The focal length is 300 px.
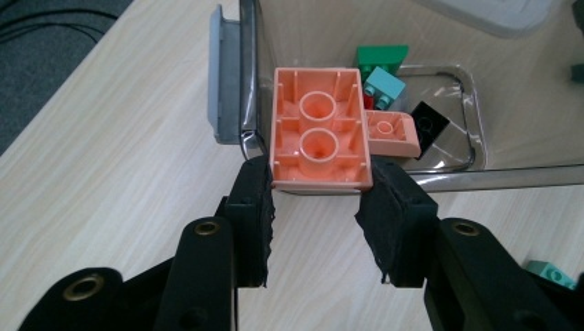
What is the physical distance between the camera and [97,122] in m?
0.307

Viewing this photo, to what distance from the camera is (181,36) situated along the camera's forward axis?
12.82 inches

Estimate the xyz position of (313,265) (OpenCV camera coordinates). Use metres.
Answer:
(0.020, 0.091, 0.272)

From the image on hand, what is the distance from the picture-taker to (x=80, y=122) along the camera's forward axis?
307mm

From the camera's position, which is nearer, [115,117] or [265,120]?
[265,120]

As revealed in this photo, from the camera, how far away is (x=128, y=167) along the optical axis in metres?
0.296

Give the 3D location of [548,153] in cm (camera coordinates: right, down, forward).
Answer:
(25.1, -1.2, 29.0)

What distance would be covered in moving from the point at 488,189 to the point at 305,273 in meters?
0.170

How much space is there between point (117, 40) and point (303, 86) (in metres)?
0.306

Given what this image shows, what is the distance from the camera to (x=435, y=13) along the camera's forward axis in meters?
0.324

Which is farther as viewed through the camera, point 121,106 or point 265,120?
point 121,106

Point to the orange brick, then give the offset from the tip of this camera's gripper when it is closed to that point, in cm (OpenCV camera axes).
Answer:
(320, 138), offset (0.0, -1.7, -1.2)

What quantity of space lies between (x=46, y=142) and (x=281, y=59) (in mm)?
256

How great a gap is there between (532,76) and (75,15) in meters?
1.321

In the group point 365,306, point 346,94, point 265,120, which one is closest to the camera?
point 346,94

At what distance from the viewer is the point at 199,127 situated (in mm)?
303

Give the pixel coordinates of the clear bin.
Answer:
(474, 174)

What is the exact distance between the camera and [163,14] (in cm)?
33.2

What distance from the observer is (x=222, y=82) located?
7.29 inches
